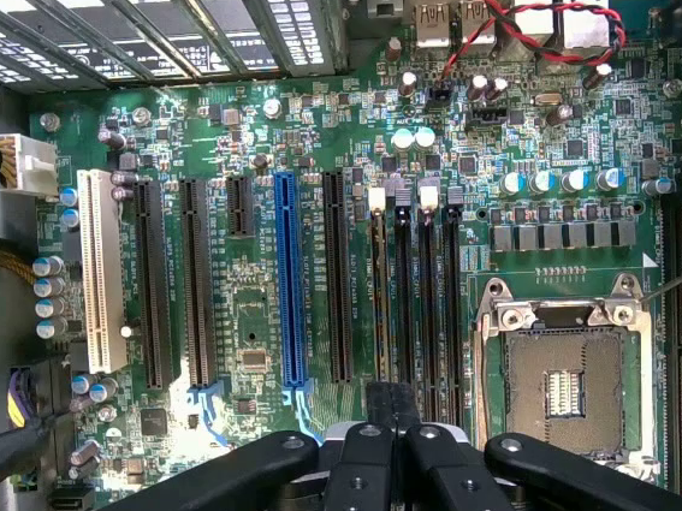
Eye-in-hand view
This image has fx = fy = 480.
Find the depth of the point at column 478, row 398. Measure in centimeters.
20.5
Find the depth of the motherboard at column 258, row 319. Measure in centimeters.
21.3
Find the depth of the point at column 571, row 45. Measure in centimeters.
17.3
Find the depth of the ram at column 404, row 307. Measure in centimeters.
20.6
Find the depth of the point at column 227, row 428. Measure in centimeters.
21.4
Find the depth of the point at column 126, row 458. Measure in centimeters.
21.7
